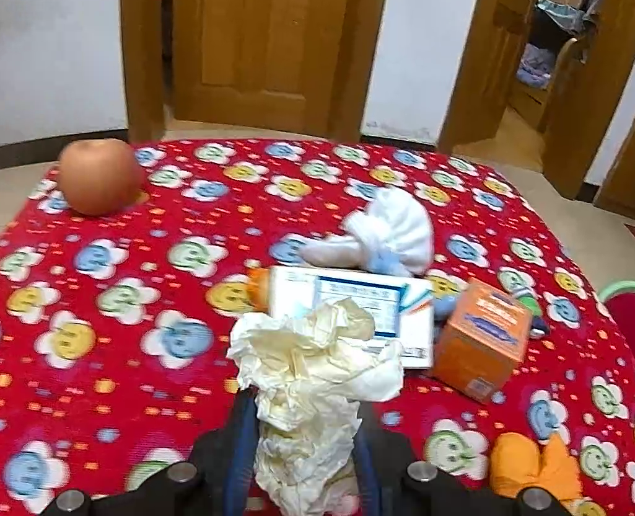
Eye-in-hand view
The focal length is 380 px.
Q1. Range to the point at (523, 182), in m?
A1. 1.836

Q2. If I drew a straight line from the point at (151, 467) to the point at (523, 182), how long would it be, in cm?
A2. 213.9

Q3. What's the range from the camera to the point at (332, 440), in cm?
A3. 9.9

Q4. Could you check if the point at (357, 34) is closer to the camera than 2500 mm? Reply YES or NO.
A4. YES.

